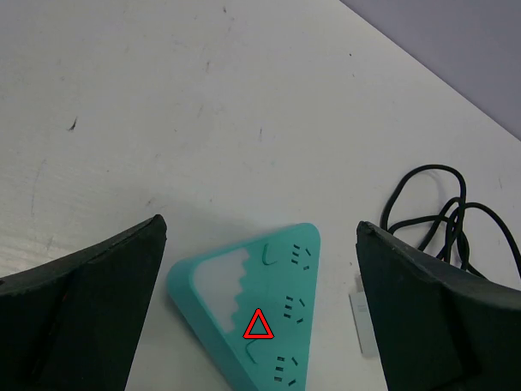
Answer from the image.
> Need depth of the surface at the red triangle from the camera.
The depth at the surface at the red triangle is 22.8 cm.
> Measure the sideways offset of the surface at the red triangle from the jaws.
The side-to-side move that centers the gripper on the surface at the red triangle is 0.4 cm to the left.
